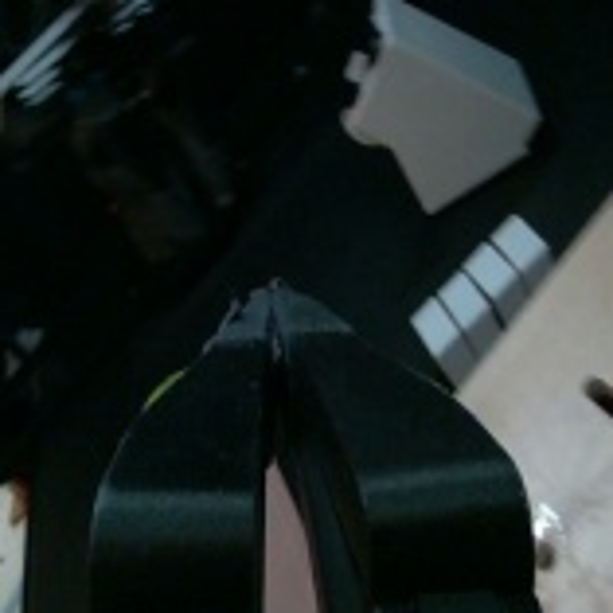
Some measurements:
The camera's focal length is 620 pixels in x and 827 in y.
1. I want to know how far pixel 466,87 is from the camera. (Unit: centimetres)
50.6 cm
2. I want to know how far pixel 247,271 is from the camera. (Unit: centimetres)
73.4 cm
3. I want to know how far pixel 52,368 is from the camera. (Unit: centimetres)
94.0 cm
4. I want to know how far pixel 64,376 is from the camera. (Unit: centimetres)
89.3 cm
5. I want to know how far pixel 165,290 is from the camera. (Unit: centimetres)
82.2 cm
